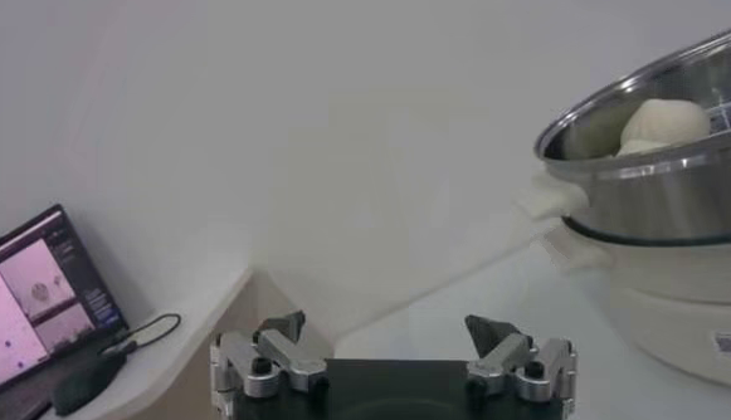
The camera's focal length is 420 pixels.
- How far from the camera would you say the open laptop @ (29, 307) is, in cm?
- Approximately 74.3 centimeters.
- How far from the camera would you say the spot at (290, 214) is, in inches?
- Around 28.3 inches.
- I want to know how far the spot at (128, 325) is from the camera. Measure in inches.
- Somewhere near 29.0 inches.
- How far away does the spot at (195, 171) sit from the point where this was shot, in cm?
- Looks like 71.1 centimeters.
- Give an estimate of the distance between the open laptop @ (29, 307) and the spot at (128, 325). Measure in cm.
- Around 18.5 centimeters, point to point.
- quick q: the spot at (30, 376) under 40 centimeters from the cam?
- no
